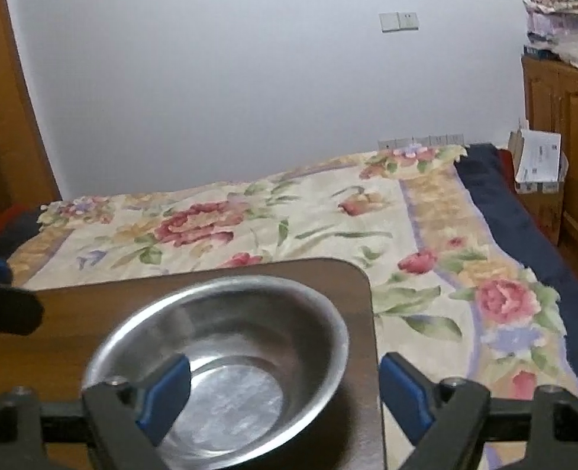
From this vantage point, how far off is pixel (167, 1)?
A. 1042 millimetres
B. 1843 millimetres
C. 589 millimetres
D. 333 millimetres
B
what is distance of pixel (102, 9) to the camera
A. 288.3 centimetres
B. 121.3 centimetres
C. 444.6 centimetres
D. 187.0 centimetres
D
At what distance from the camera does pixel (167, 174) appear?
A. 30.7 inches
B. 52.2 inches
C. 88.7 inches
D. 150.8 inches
C
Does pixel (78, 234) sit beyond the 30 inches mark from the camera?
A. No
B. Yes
B
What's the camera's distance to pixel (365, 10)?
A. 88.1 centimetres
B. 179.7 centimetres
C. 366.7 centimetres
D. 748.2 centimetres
B
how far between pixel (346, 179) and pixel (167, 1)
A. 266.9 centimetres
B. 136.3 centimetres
B
